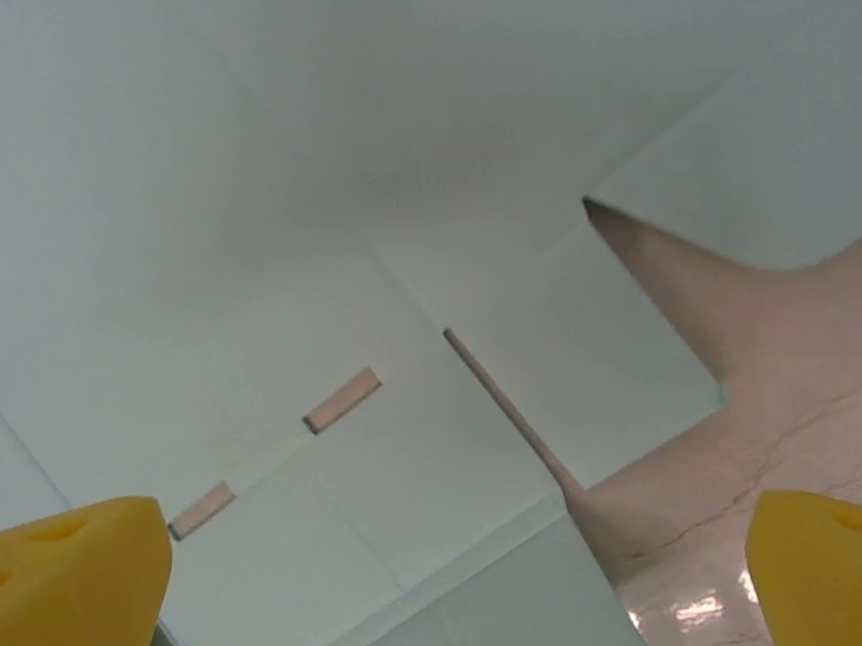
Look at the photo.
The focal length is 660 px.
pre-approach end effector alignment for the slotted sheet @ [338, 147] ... left: 2.5cm and up: 3.6cm
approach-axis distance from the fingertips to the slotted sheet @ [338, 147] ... 7.2cm
